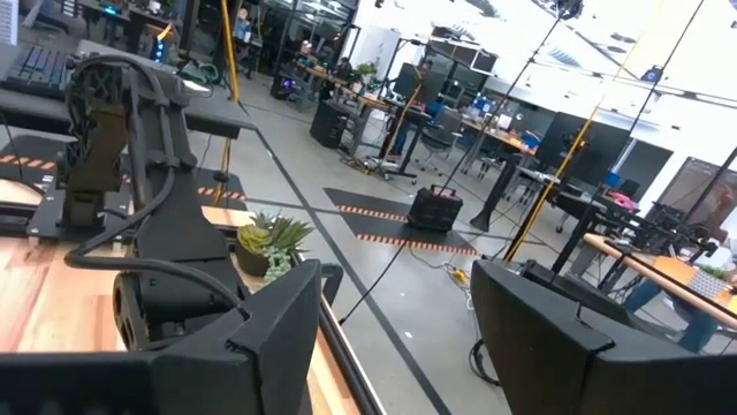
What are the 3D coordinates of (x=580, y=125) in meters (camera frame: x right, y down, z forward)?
(1.562, -0.610, 2.700)

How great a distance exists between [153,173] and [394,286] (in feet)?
7.917

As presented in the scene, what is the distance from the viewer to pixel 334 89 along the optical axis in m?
5.430

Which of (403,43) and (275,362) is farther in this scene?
(403,43)

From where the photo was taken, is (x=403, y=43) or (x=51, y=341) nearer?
(x=51, y=341)

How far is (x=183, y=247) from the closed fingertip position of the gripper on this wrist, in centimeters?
22.2

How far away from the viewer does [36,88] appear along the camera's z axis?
0.899 meters

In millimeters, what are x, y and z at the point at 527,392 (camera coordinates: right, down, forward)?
(34, 38, 78)

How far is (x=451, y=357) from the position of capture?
213.6cm

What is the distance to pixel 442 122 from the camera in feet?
16.635

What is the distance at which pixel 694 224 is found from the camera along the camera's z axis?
105.28 inches

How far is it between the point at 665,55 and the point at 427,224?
358.7cm

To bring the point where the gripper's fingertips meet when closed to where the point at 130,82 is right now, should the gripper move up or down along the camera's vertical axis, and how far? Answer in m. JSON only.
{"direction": "up", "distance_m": 0.128}

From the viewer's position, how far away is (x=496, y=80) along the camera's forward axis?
5.189 metres

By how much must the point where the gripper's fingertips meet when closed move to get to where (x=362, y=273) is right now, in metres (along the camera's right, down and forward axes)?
(-0.030, 0.427, 2.502)

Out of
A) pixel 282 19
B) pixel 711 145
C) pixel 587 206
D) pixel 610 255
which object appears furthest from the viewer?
pixel 282 19

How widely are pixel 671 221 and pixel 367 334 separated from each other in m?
2.101

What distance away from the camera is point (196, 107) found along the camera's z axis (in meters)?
1.078

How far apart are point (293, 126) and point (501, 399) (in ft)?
15.176

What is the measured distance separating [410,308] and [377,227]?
110.4 cm

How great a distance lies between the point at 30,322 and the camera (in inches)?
18.04

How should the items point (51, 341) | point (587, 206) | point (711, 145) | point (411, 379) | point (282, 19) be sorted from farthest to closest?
point (282, 19) > point (711, 145) > point (587, 206) > point (411, 379) > point (51, 341)

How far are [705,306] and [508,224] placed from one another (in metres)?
3.160

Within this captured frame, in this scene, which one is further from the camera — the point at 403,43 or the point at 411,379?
the point at 403,43

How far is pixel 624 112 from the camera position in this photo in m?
4.597

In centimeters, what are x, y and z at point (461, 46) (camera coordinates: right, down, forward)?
(131.0, -221.3, 509.5)

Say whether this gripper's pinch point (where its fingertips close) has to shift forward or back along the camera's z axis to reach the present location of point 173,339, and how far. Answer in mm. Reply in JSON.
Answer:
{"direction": "forward", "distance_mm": 130}
